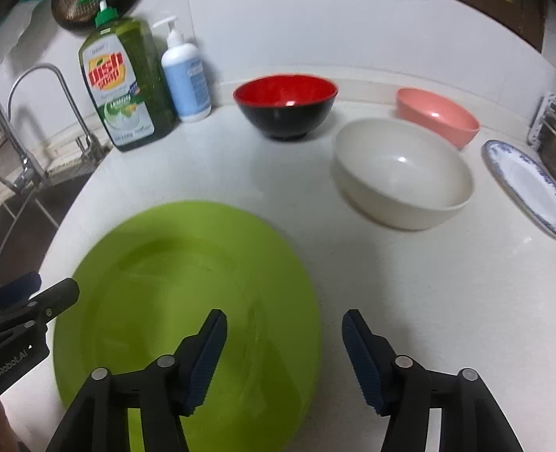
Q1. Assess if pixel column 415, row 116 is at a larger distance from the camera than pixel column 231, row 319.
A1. yes

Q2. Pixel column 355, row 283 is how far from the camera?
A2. 6.4 inches

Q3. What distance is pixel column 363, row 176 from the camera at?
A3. 9.0 inches

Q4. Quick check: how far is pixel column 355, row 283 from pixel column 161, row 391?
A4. 5.7 inches

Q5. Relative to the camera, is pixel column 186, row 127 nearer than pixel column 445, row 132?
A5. no

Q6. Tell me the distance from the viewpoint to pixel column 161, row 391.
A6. 1.9 inches

